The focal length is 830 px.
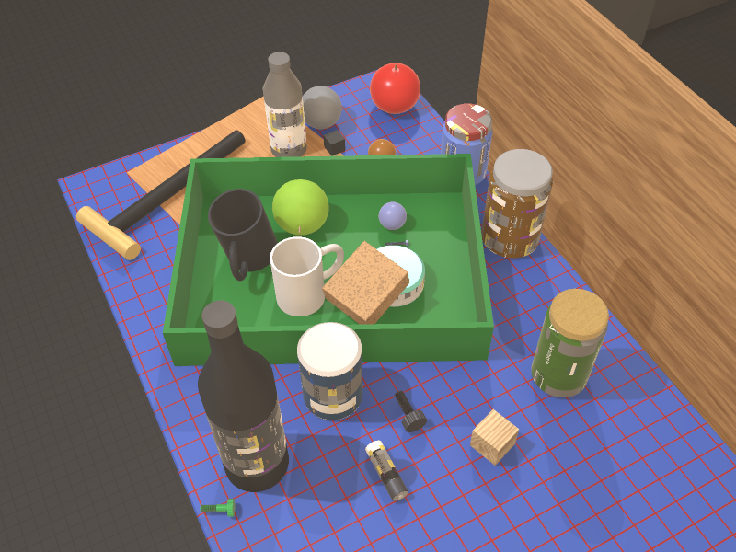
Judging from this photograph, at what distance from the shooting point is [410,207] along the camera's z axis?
48.23 inches

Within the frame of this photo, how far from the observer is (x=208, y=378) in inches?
31.69

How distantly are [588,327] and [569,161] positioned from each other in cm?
56.2

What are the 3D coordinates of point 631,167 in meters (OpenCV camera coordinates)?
(0.402, -0.165, 1.271)

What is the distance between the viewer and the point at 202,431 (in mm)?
1008

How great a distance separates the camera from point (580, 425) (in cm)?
100.8

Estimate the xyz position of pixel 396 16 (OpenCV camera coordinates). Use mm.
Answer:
(89, -797, 2555)

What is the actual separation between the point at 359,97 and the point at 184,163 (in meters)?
0.310

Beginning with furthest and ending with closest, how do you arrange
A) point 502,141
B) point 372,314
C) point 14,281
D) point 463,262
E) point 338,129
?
point 14,281, point 502,141, point 338,129, point 463,262, point 372,314

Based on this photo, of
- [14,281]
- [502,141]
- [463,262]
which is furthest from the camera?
[14,281]

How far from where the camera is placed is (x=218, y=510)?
0.934 m

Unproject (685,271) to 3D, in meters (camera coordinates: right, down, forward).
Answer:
(0.476, -0.006, 1.248)

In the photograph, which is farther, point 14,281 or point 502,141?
point 14,281

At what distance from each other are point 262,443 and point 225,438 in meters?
0.041

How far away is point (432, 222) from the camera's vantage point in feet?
3.960

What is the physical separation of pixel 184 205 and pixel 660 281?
0.741 metres

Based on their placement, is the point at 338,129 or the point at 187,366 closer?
the point at 187,366

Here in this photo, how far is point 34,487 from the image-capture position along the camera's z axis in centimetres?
162.1

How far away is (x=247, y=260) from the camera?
112.5cm

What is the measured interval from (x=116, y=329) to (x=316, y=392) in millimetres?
1012

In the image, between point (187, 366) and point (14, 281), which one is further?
point (14, 281)

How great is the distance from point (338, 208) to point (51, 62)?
158.3cm

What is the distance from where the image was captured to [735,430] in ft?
4.216
